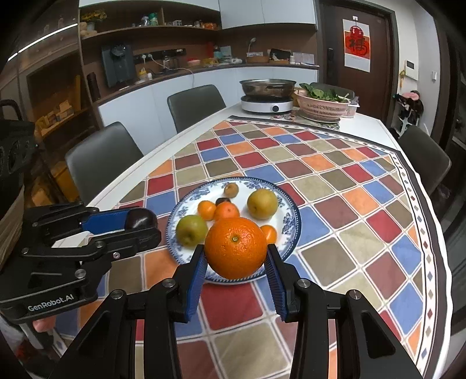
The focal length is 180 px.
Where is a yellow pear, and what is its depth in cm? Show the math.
Location: (262, 203)
Opposite edges: (246, 204), (279, 204)
Size in the image = 279 − 246 = 33 px
Real size ≈ 5.1 cm
Depth = focal length × real size ÷ size in the image = 180 × 5.1 ÷ 33 = 27.8 cm
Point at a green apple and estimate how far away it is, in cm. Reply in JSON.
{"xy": [191, 229], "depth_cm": 23.7}
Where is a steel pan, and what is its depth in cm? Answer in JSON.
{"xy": [267, 89], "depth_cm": 62.0}
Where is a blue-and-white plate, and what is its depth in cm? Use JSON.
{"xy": [294, 222], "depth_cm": 26.7}
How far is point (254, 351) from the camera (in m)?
0.15
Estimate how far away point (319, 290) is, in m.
0.07
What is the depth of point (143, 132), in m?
0.97
